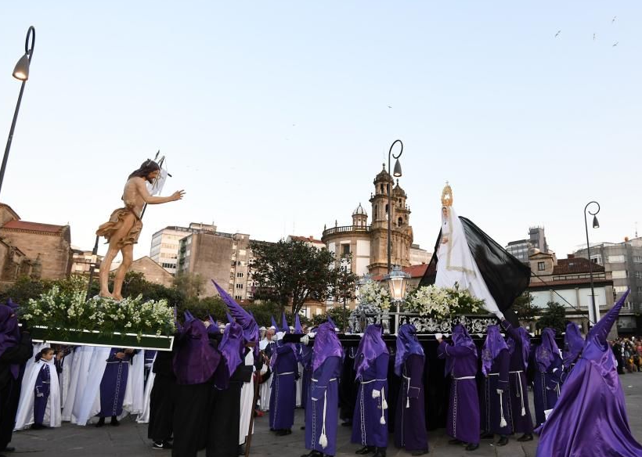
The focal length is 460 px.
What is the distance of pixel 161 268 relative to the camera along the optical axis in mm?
77177

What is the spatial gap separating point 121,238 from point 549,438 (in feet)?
23.8

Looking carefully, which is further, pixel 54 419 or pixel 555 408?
pixel 54 419

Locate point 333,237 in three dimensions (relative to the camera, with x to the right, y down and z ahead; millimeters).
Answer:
(2180, 1560, 74967)

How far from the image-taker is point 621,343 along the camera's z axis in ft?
88.4

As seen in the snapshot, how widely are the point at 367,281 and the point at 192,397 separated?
190 inches

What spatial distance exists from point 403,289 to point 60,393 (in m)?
7.85

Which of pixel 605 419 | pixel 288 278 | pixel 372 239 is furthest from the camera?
pixel 372 239

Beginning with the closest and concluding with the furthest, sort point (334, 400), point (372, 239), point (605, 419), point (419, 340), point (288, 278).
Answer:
point (605, 419) < point (334, 400) < point (419, 340) < point (288, 278) < point (372, 239)

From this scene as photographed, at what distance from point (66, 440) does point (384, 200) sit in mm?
64807

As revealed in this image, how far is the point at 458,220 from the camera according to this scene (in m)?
10.6

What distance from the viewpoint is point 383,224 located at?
230 ft

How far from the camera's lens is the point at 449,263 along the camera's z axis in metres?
10.4

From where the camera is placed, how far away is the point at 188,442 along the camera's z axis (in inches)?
239

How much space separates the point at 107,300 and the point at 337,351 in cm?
337

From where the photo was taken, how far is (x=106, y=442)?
809 cm

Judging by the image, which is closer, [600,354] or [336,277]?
[600,354]

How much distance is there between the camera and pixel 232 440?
6584 mm

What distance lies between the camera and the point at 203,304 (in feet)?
167

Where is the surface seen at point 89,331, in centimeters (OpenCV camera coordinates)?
(-293, 132, 588)

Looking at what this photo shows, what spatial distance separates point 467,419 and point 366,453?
5.73 ft

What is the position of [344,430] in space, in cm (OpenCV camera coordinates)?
(49, 423, 938)

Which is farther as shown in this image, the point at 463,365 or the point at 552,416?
the point at 463,365
